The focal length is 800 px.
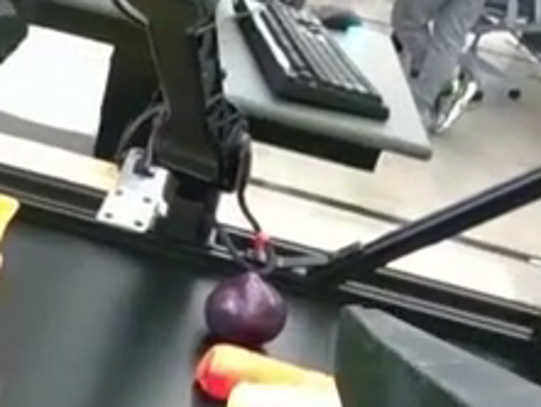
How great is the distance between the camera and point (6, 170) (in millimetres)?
789

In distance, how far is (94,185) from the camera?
82.1cm

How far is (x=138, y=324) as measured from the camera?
0.654 m

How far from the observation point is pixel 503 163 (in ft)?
12.517

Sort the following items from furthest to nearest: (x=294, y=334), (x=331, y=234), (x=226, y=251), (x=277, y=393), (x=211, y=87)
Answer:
(x=331, y=234) → (x=226, y=251) → (x=294, y=334) → (x=211, y=87) → (x=277, y=393)

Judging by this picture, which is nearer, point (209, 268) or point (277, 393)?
point (277, 393)

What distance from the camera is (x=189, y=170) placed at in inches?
28.49

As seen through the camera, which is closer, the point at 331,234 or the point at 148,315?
the point at 148,315

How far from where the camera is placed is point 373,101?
1.110 meters

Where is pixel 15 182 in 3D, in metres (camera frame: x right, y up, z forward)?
(-0.261, 0.021, 0.784)

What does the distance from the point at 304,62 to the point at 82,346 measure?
64.7 centimetres

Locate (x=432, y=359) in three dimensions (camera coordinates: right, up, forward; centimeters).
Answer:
(1.7, -1.7, 9.2)

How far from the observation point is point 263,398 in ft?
1.874

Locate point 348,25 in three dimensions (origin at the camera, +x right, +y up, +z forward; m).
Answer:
(0.136, 0.329, 1.532)

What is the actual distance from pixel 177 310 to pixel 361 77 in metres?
0.589

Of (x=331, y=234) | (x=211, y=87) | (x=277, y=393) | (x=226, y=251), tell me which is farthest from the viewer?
(x=331, y=234)

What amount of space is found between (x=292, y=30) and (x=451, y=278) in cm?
56.0

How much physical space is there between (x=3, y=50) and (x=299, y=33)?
1085 mm

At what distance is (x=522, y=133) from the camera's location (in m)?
4.243

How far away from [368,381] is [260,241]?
0.692 meters

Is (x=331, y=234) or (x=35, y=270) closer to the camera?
(x=35, y=270)

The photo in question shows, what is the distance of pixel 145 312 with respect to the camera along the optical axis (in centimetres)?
67.4

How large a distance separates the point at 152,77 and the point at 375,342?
0.990m
